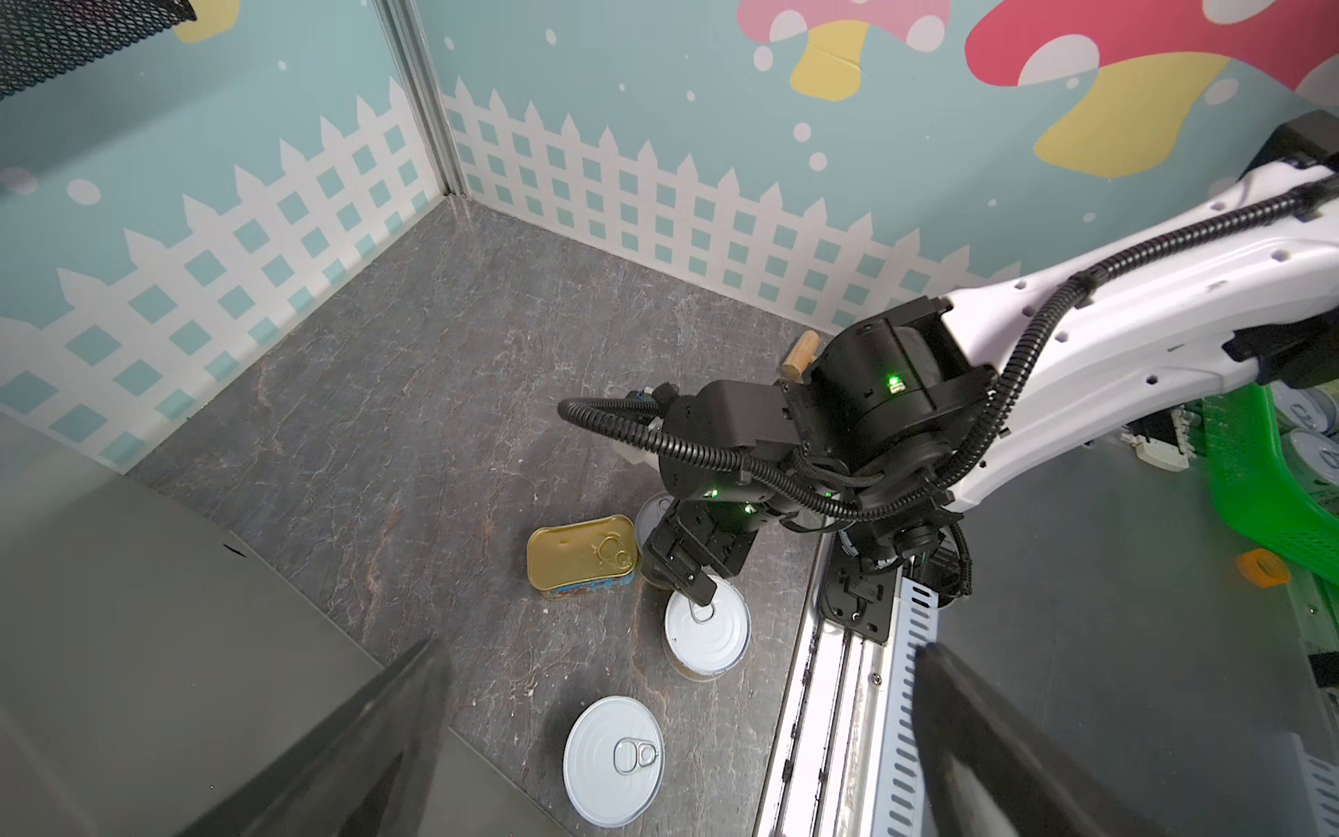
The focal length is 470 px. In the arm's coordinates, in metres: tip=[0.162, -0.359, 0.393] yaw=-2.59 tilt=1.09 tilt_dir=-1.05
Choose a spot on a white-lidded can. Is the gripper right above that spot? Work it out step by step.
White-lidded can: pixel (616, 745)
Where the gripper would land: (644, 739)
Gap right in the image ≈ -0.021 m
Gap up in the image ≈ -0.004 m
Image right, in the arm's axes = (cos(yaw), sin(yaw)) = (cos(-2.59), sin(-2.59)) = (-0.852, -0.524)
Image up, in the arm's axes = (-sin(yaw), cos(yaw)) = (0.524, -0.852)
Move = gap right × image right + gap up × image up = -0.021 × (-0.852, -0.524) + (-0.004) × (0.524, -0.852) = (0.016, 0.014) m
Target = tip + move = (0.162, -0.359) + (0.016, 0.014) = (0.178, -0.345) m
Distance to move = √(0.016² + 0.014²) = 0.021 m
Lined up (within 0.02 m)? 0.021 ≥ 0.02, so no
